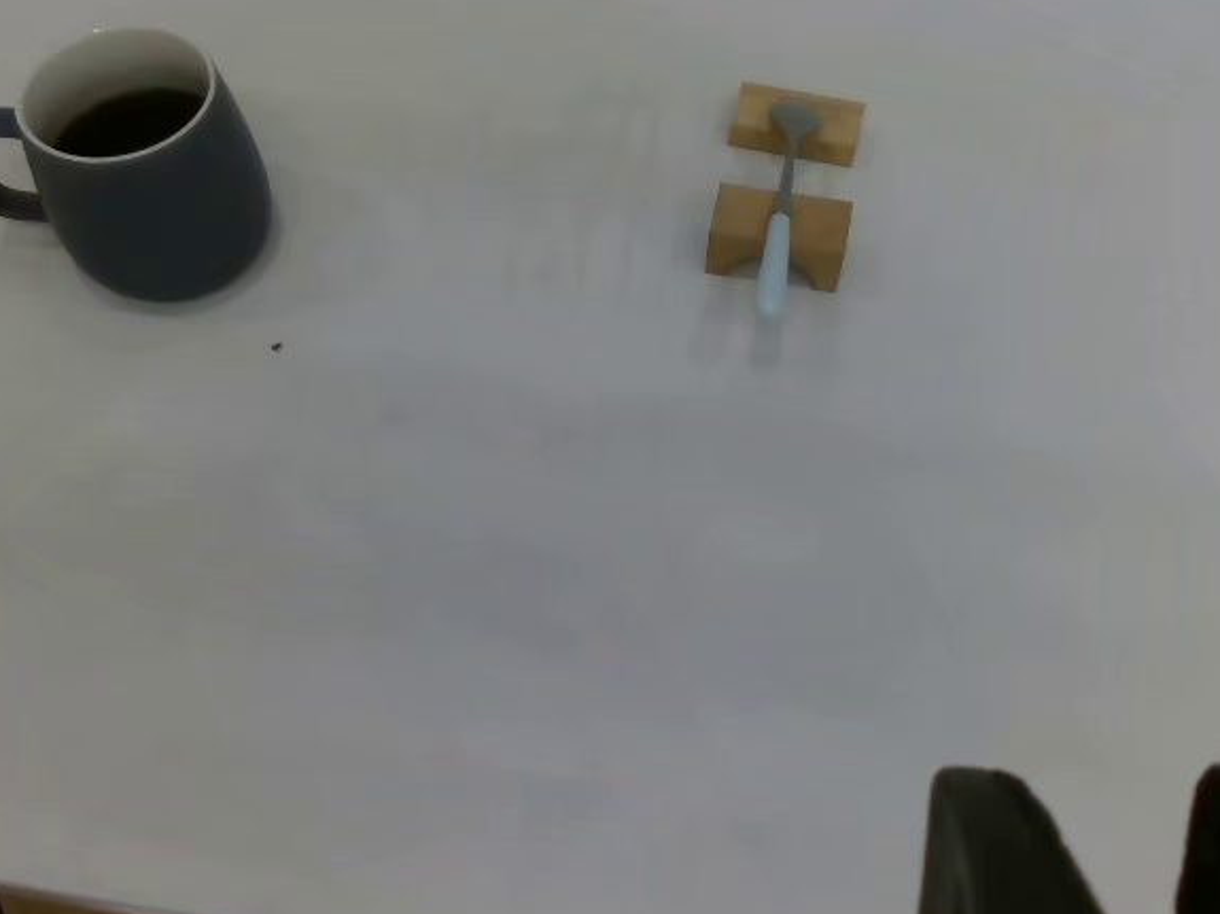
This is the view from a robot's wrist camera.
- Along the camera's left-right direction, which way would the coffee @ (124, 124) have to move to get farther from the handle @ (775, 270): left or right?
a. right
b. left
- b
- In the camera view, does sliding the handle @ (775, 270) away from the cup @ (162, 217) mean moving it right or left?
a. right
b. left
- a
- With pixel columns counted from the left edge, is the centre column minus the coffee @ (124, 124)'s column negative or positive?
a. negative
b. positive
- b
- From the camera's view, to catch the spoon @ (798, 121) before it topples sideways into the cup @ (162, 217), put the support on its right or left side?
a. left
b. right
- a
